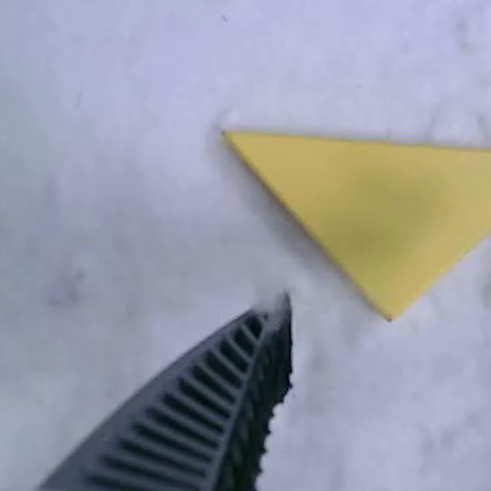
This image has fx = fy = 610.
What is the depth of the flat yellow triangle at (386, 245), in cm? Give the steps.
Real size ≈ 4.2 cm
Edges: (381, 313), (394, 143)
Size in the image = sqrt((394 - 381)^2 + (313 - 143)^2) = 170 px
Depth = focal length * real size / size in the image = 610 * 4.2 / 170 = 15.1 cm
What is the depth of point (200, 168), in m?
0.153
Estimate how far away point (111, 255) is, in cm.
15.1
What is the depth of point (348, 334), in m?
0.156
